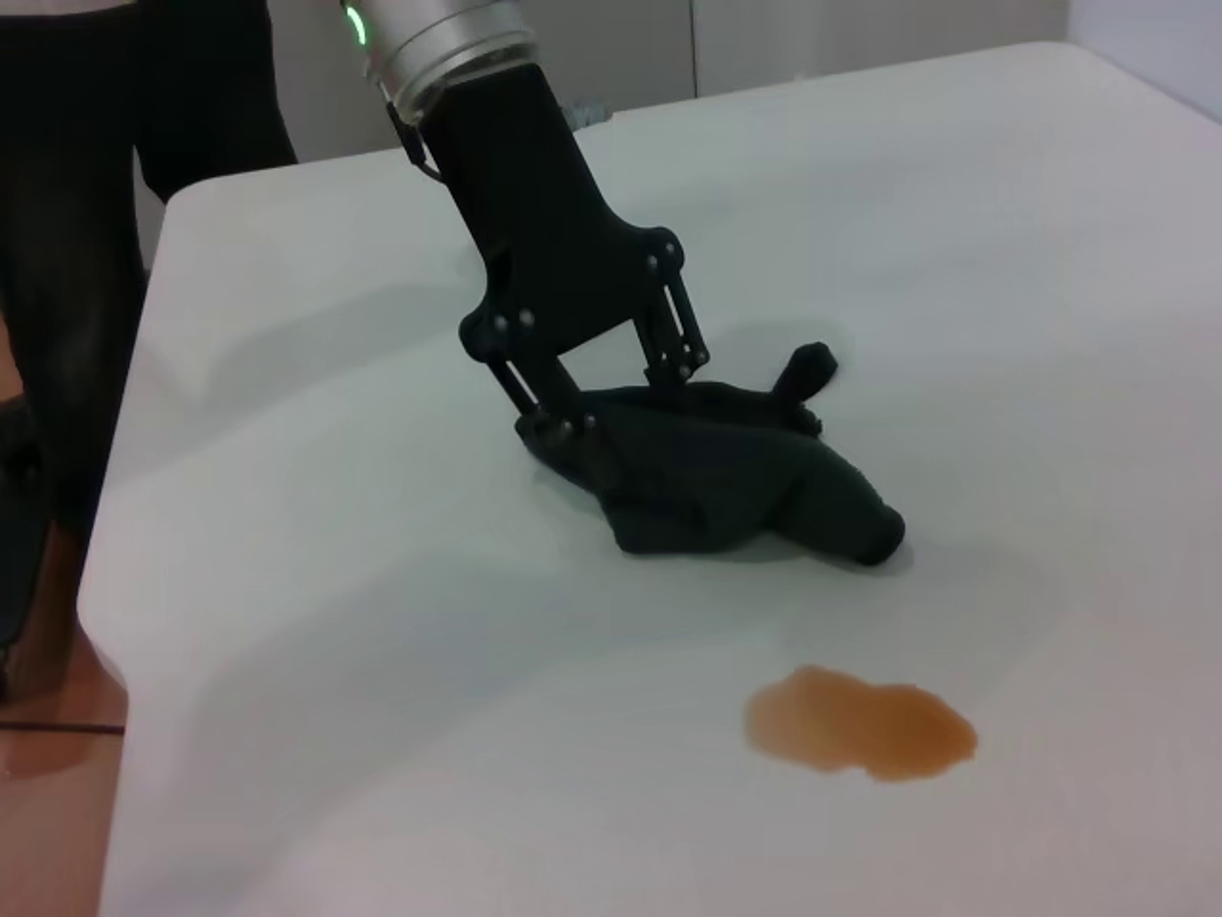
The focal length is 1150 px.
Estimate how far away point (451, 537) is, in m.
0.426
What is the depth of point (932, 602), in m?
0.375
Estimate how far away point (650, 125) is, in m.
0.703
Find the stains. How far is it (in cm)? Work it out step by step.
Location: (860, 726)
Endpoints: (748, 705), (974, 749)
Apparent size = √((974 − 748)² + (749 − 705)²) = 230 px
Actual size ≈ 6.5 cm
Depth = focal length × actual size ÷ apparent size = 1150 × 6.5 ÷ 230 = 32.5 cm
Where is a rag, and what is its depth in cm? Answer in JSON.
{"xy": [736, 488], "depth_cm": 38.3}
